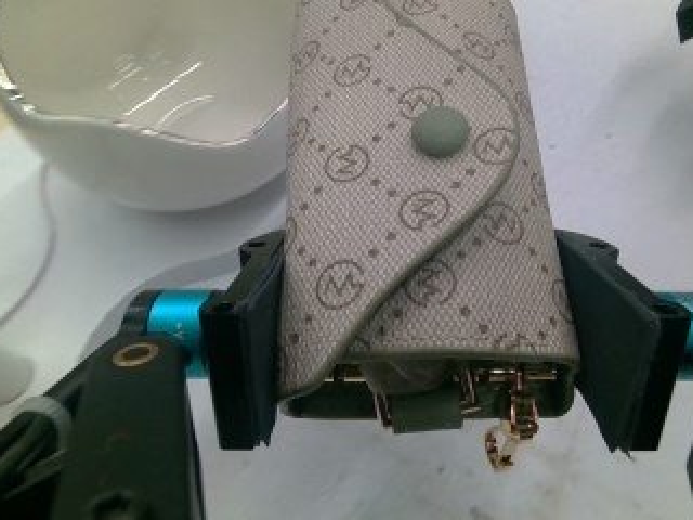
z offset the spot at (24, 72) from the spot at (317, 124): 10.6 cm
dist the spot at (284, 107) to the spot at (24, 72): 10.2 cm
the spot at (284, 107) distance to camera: 18.4 cm
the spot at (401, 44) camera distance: 8.9 cm
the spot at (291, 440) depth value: 18.4 cm
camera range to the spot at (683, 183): 22.9 cm
